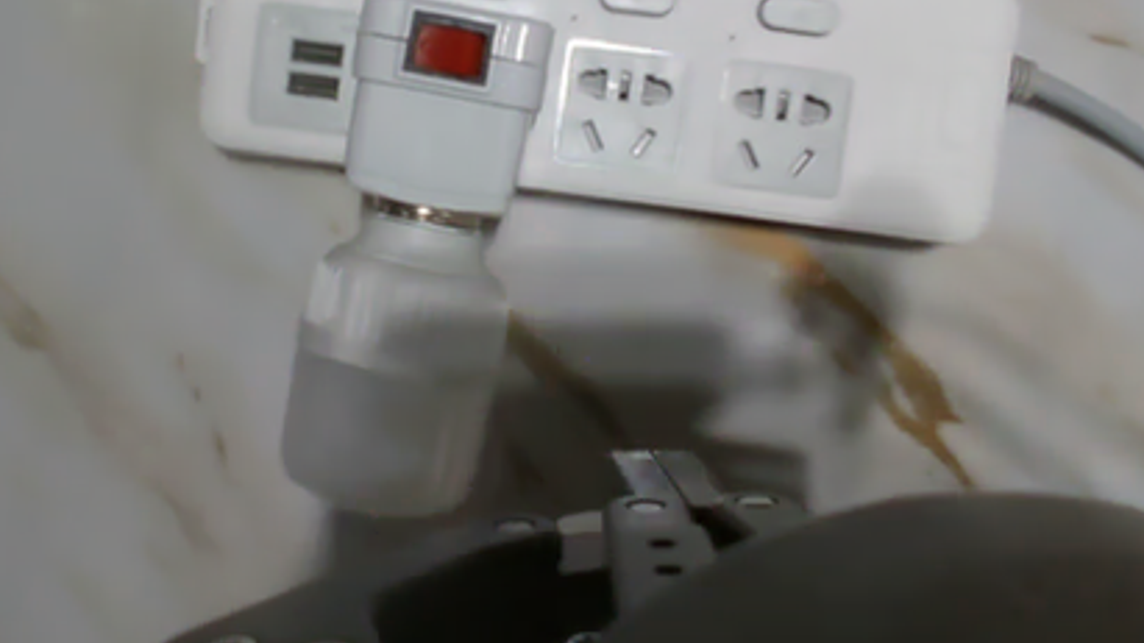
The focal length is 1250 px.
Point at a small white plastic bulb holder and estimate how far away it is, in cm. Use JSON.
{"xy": [407, 310], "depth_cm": 28.4}
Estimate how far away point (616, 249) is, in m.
0.368
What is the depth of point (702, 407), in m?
0.368
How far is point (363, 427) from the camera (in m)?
0.288
